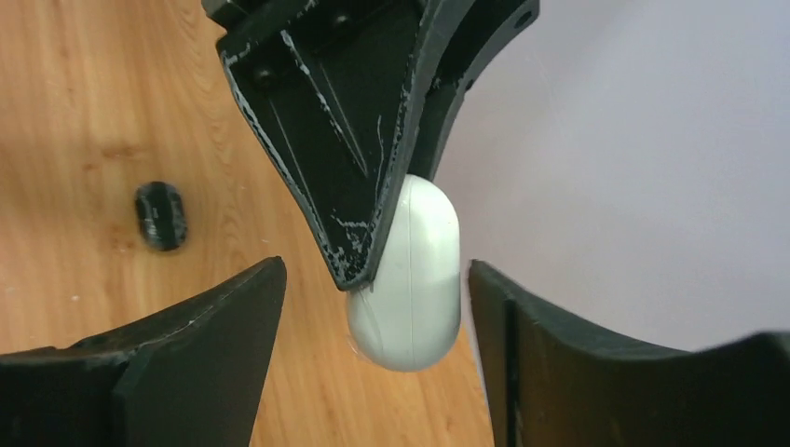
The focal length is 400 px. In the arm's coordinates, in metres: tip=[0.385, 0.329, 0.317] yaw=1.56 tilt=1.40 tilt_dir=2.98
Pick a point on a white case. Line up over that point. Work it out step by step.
White case: pixel (414, 280)
Where the gripper would land: (375, 269)
Gap right in the picture ≈ -0.005 m (measured in the arm's xy plane; from this camera angle, the point appears right of the landing spot)
Gap up in the picture ≈ -0.011 m
Picture right, in the arm's axes = (cos(yaw), sin(yaw)) = (cos(1.56), sin(1.56)) = (0.011, 1.000)
Picture up, in the arm's axes = (-sin(yaw), cos(yaw)) = (-1.000, 0.011)
Move = gap right × picture right + gap up × picture up = -0.005 × (0.011, 1.000) + (-0.011) × (-1.000, 0.011) = (0.011, -0.005) m
Target = tip + move = (0.385, 0.329) + (0.011, -0.005) = (0.396, 0.324) m
Length of the move = √(0.011² + (-0.005)²) = 0.012 m
Lined up to begin with (within 0.02 m)? 0.012 < 0.02, so yes
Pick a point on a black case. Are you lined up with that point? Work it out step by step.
Black case: pixel (160, 213)
Where the gripper would land: (375, 269)
Gap right in the picture ≈ -0.033 m
Gap up in the picture ≈ 0.118 m
Picture right, in the arm's axes = (cos(yaw), sin(yaw)) = (cos(1.56), sin(1.56)) = (0.011, 1.000)
Picture up, in the arm's axes = (-sin(yaw), cos(yaw)) = (-1.000, 0.011)
Move = gap right × picture right + gap up × picture up = -0.033 × (0.011, 1.000) + 0.118 × (-1.000, 0.011) = (-0.118, -0.032) m
Target = tip + move = (0.385, 0.329) + (-0.118, -0.032) = (0.267, 0.297) m
Length of the move = √((-0.118)² + (-0.032)²) = 0.122 m
Lined up (within 0.02 m)? 0.122 ≥ 0.02, so no
